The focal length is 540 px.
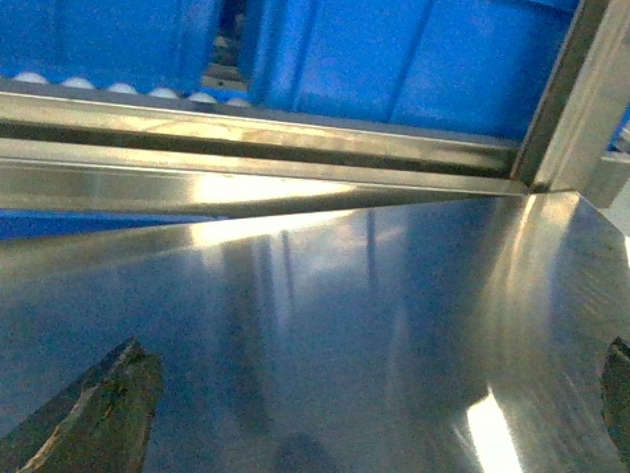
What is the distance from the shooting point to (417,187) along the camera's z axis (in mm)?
512

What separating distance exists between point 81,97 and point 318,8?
0.668 feet

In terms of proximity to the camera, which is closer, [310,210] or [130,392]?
[130,392]

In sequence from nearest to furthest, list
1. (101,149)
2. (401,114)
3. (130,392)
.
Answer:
(130,392) → (101,149) → (401,114)

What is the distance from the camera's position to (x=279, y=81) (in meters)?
0.479

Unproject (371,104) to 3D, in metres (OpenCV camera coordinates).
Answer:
(0.054, -0.128, 0.518)

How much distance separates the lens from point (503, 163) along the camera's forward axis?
0.556 m

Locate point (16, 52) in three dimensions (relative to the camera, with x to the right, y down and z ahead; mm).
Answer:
(-251, -155, 456)

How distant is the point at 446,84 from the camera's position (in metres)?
0.525

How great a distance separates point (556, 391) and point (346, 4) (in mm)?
344

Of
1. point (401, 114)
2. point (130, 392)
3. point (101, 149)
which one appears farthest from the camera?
point (401, 114)

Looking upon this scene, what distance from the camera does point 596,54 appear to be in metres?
0.450

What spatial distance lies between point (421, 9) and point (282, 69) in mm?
134

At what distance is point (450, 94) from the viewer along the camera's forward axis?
0.532 meters

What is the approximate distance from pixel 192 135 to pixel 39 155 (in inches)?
4.63

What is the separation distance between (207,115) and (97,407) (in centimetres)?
39.2

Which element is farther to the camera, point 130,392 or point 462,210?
point 462,210

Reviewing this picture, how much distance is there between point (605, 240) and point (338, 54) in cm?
30.3

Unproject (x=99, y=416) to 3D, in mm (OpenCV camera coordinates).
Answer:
(-33, 27, 82)

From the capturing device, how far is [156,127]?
44.0cm

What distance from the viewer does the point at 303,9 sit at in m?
0.447

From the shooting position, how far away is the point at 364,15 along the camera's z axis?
0.463 meters

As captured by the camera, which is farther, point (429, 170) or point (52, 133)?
point (429, 170)
